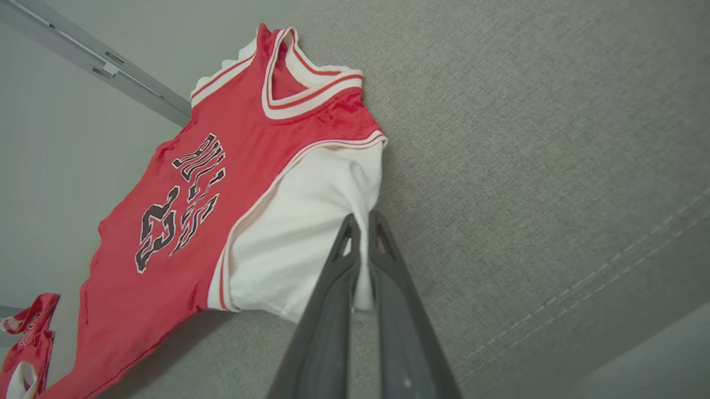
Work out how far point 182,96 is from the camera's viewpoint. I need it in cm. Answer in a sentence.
The distance between the lens and point 182,96 is 68.9 cm.

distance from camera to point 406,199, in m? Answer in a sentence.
From the viewpoint of this photo, point 406,199 is 0.157 m away.

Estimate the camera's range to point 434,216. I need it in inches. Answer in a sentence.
The estimated depth of point 434,216 from the camera is 5.7 in.

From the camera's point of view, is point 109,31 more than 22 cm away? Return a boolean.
true

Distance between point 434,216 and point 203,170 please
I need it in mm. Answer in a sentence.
The Euclidean distance from point 434,216 to point 203,170 measures 244 mm.

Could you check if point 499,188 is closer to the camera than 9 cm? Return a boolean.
false

